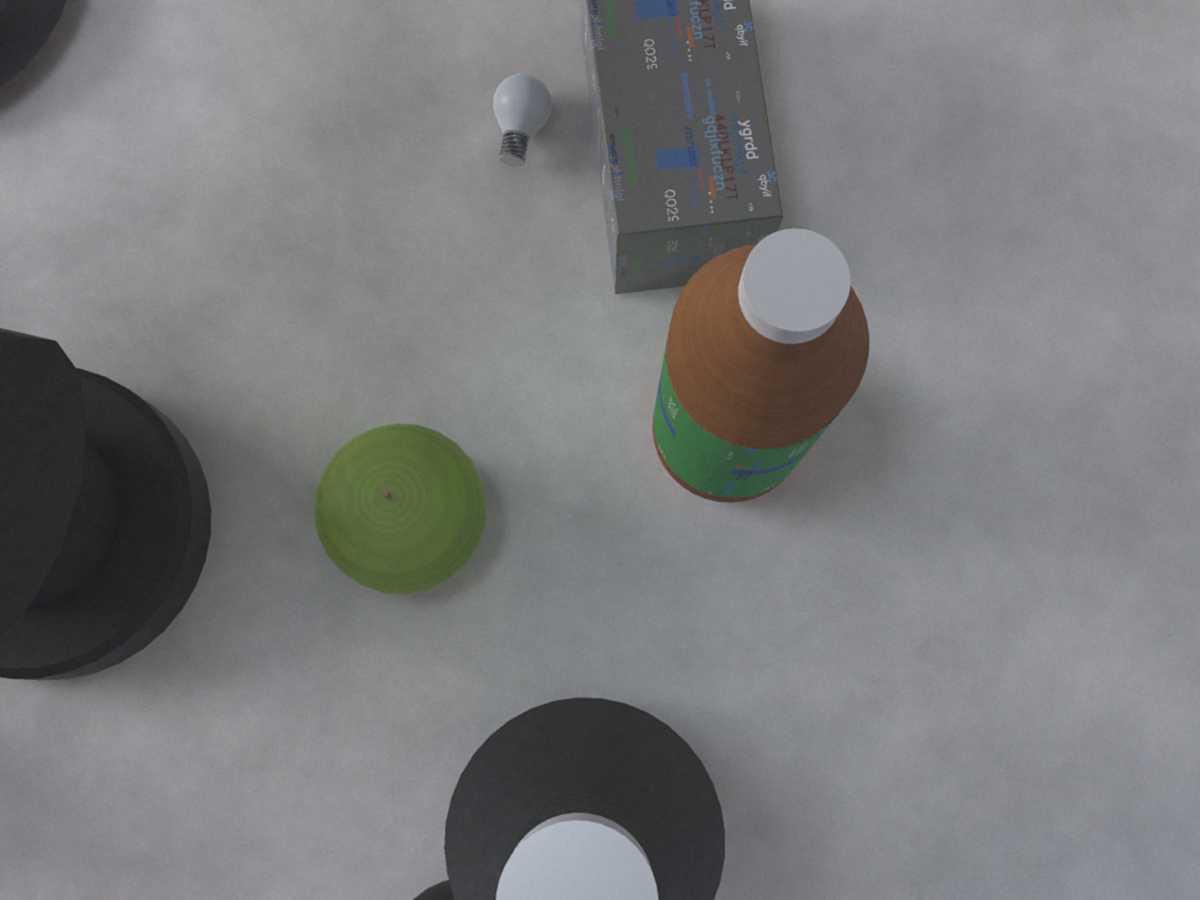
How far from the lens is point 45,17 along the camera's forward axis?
1.923 feet

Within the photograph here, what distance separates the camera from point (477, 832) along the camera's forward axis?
0.332 meters

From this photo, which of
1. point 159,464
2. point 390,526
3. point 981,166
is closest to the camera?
point 390,526

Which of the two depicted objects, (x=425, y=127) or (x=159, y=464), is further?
(x=425, y=127)

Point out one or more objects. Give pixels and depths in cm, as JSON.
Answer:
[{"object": "bottle", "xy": [757, 364], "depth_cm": 39.6}, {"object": "box", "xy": [678, 135], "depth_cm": 51.3}]

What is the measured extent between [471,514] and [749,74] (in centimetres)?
20.4

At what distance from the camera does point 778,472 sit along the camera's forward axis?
0.502 metres

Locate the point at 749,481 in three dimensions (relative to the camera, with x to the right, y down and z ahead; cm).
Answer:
(5.8, 1.2, 50.7)

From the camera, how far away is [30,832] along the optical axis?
1.758 feet

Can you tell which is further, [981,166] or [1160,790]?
[981,166]

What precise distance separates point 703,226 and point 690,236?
10 millimetres

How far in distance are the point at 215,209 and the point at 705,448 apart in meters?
0.262

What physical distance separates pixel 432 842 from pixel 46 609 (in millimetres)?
179

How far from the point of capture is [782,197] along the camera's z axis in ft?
1.925

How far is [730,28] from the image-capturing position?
521 millimetres

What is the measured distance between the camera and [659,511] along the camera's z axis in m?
0.560

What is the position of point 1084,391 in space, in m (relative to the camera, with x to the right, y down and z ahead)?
(0.210, -0.025, 0.570)

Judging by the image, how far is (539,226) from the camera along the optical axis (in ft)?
1.917
